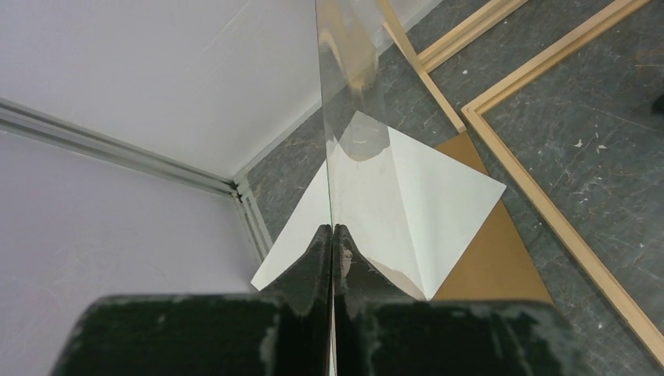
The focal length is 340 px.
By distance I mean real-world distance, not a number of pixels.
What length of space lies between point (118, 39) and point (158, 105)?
12.0 cm

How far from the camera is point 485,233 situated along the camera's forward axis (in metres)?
0.477

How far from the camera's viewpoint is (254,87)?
618 millimetres

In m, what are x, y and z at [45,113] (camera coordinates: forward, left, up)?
(0.485, 0.422, 0.110)

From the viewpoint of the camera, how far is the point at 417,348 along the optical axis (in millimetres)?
30

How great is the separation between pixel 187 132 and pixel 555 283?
2.077 ft

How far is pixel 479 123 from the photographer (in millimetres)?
509

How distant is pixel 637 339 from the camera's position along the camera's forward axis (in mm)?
374

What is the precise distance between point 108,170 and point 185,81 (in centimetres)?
19.2

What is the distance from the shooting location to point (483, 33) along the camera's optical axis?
0.553 metres

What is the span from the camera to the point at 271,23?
1.773ft

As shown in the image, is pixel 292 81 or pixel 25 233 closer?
pixel 25 233

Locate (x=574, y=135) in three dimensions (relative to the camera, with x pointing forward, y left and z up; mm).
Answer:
(453, -320, 72)

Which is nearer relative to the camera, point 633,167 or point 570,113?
point 633,167

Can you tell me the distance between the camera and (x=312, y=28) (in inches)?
22.84

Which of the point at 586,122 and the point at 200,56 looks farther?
the point at 200,56

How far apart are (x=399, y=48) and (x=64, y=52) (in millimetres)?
517
